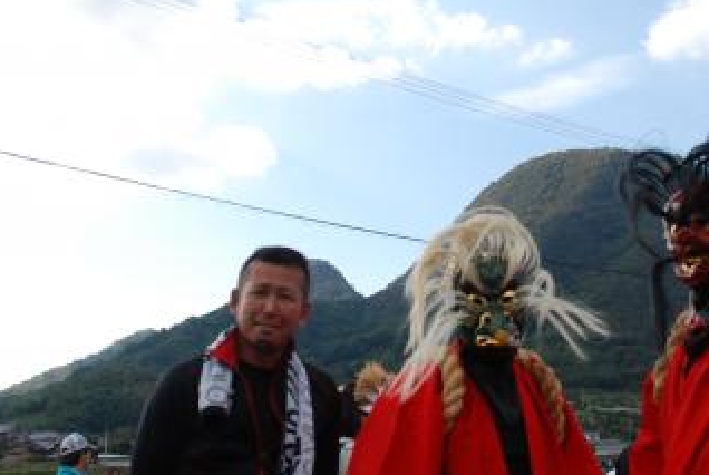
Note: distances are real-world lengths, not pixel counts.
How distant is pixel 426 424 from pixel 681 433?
75 cm

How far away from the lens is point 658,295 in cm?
354

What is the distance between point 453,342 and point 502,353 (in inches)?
6.7

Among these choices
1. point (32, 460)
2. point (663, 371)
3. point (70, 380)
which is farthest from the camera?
point (70, 380)

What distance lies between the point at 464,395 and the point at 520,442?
0.75ft

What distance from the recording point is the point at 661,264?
345 cm

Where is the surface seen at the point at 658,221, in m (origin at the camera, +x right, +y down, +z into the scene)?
(1.08, -0.05, 3.58)

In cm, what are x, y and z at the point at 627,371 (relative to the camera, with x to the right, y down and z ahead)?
(739, 362, 2750)

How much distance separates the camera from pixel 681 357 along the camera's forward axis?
317 cm

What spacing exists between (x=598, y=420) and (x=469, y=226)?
2632 centimetres

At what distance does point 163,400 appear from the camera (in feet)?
12.1

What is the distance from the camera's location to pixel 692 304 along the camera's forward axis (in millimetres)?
3207

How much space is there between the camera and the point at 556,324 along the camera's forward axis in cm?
353

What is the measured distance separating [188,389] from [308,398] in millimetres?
439

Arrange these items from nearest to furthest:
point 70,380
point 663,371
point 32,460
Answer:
point 663,371
point 32,460
point 70,380

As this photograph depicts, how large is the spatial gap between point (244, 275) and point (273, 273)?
0.44 ft

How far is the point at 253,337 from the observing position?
3709mm

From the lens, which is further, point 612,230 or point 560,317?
point 612,230

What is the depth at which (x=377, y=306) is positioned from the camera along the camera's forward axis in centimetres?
5264

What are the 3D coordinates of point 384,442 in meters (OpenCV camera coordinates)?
(0.09, 0.62, 3.12)

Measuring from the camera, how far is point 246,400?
365 cm

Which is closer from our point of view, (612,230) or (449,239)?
(449,239)

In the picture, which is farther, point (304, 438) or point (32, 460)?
point (32, 460)
